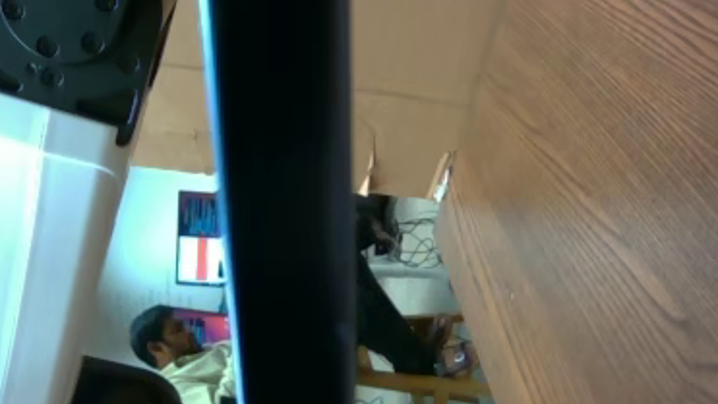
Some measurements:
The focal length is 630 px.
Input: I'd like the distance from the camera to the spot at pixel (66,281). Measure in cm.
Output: Approximately 23.8 centimeters
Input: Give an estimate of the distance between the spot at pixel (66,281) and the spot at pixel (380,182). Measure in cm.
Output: Approximately 59.8 centimeters
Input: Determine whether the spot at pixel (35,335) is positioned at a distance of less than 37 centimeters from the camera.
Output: Yep
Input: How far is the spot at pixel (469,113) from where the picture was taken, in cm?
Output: Approximately 80.4 centimeters
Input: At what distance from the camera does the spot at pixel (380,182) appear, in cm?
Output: Approximately 81.7 centimeters
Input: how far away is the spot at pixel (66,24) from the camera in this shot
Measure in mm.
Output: Approximately 184 millimeters
